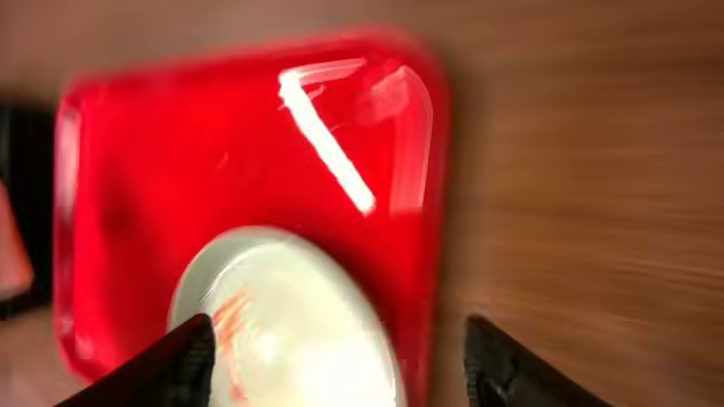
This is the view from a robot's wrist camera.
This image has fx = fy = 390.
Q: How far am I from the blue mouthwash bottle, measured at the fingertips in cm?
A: No blue mouthwash bottle in this image
Q: Is the separation between the plate seen at (283, 324) and the tool tip below 9 cm?
A: No
Q: Where in the image do you see the tray, and how far from the camera (in cm)?
A: (175, 156), 31.1 cm
